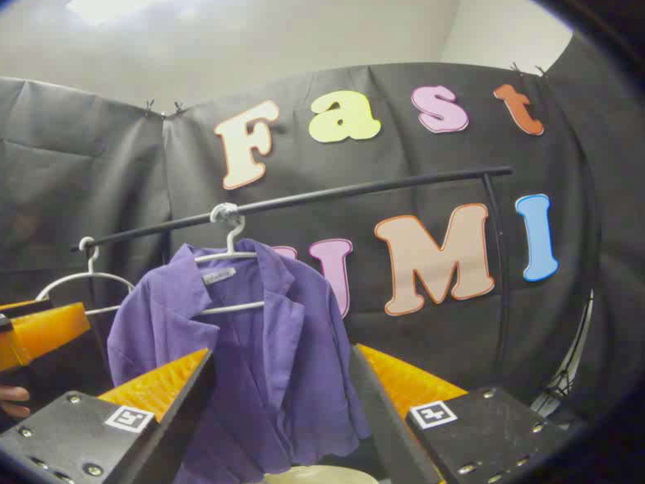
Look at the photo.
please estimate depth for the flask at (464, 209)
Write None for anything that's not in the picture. None
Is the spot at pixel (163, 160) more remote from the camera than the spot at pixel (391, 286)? yes
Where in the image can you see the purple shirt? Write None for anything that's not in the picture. (246, 359)
